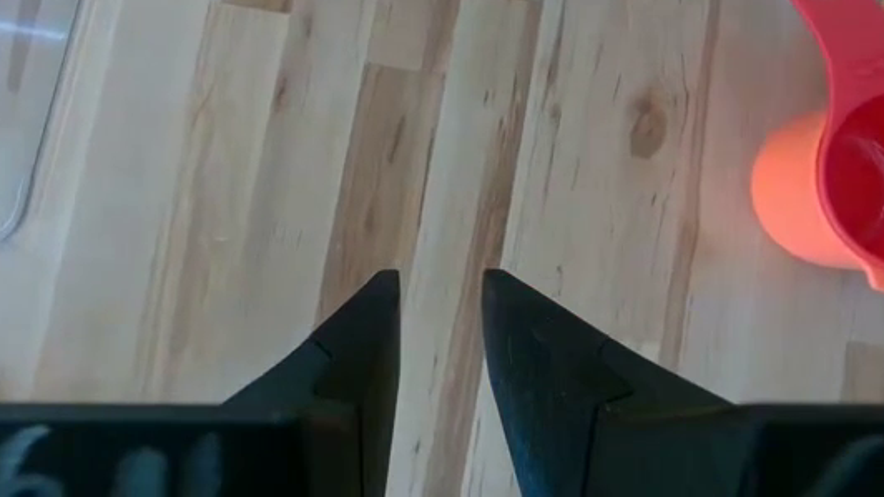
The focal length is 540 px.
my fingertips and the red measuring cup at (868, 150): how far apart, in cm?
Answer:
28.2 centimetres
